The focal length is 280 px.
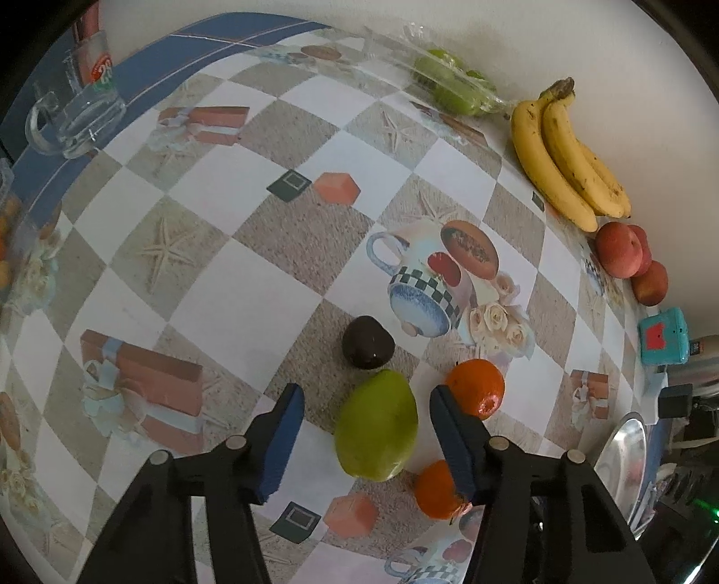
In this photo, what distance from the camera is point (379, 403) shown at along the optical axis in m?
0.12

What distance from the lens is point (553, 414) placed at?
0.601 ft

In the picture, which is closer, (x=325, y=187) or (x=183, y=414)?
(x=183, y=414)

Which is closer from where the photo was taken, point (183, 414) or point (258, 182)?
point (183, 414)

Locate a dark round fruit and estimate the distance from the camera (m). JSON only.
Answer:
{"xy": [367, 342], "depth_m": 0.135}

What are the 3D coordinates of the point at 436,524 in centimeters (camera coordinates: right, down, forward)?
(4.7, 13.6, 13.9)

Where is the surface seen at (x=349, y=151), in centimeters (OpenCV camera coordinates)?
(-1.1, -12.4, 18.2)

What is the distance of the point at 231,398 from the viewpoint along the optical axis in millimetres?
128

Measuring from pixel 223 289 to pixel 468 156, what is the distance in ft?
0.78

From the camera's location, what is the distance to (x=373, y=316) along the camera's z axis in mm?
145

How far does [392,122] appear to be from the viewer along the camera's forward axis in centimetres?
20.1

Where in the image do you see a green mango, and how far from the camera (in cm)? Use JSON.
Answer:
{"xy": [376, 429], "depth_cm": 11.2}

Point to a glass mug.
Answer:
[77, 117]

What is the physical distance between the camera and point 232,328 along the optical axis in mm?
136

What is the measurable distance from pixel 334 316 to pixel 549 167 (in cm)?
27.7

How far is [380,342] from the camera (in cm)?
13.8

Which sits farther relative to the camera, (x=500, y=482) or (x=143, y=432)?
(x=143, y=432)

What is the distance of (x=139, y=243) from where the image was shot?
12.8 cm

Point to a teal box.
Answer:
[664, 337]

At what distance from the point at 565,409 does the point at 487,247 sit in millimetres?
160

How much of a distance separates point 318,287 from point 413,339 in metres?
0.06
